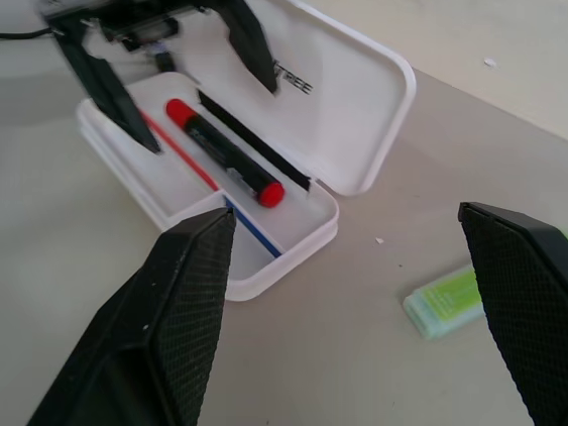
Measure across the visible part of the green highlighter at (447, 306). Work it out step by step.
Actual size ≈ 2.6 cm
Endpoints: (435, 281), (458, 327)
Apparent size = √((458 - 435)² + (327 - 281)²) = 51 px
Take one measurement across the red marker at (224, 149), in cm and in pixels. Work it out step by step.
Actual size ≈ 1.7 cm
Endpoints: (215, 161), (232, 142)
Apparent size = √((232 - 215)² + (161 - 142)²) = 25 px
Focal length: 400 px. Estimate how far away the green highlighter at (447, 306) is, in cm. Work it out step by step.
Depth = focal length · actual size / apparent size = 400 · 2.6 / 51 = 20.4 cm
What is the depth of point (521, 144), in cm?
32.4
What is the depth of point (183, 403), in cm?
6.5
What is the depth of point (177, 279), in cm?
6.6
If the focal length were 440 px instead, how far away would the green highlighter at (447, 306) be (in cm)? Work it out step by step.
Depth = focal length · actual size / apparent size = 440 · 2.6 / 51 = 22.4 cm
